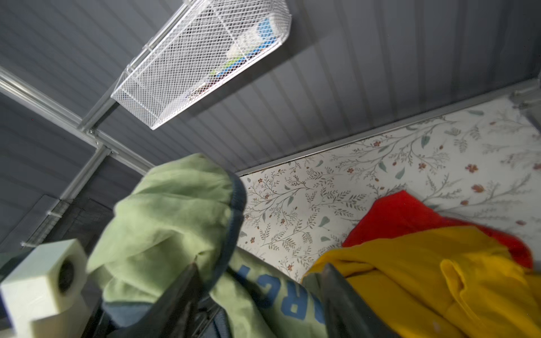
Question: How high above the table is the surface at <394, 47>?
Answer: 0.178 m

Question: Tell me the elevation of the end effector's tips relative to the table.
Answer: 0.360 m

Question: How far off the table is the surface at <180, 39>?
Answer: 0.430 m

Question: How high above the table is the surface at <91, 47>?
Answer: 0.541 m

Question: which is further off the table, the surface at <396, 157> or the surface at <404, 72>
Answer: the surface at <404, 72>

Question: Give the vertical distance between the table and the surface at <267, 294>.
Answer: 0.302 m

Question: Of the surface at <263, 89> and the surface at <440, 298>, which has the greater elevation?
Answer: the surface at <263, 89>

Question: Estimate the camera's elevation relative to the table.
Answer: 0.445 m

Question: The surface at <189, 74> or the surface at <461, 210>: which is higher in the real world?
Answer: the surface at <189, 74>

